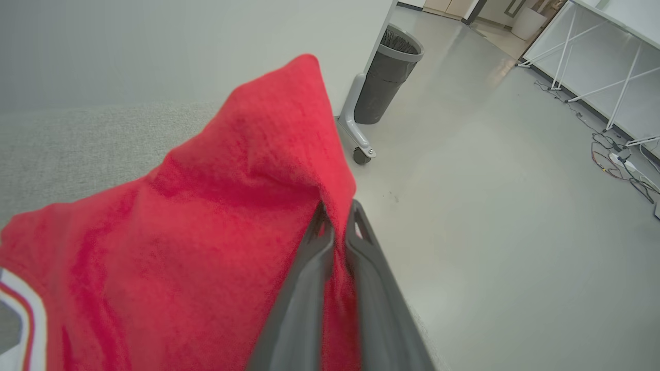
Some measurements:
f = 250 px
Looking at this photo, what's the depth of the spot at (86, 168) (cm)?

20.1 cm.

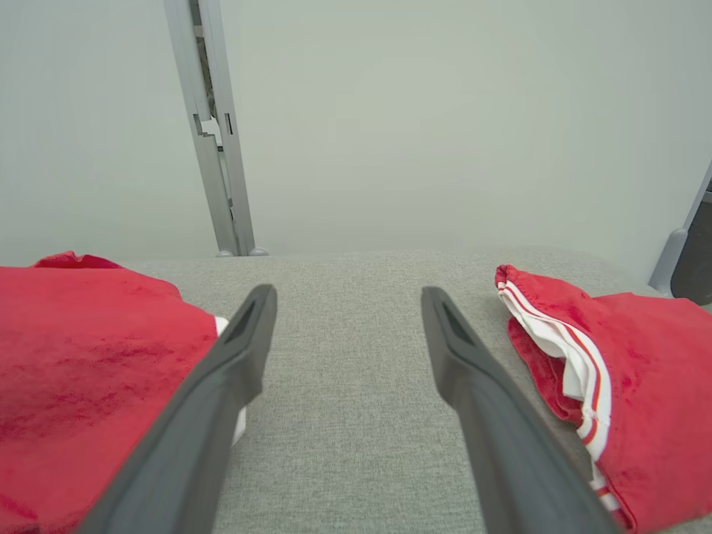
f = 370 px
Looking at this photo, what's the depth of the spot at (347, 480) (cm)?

20.0 cm.

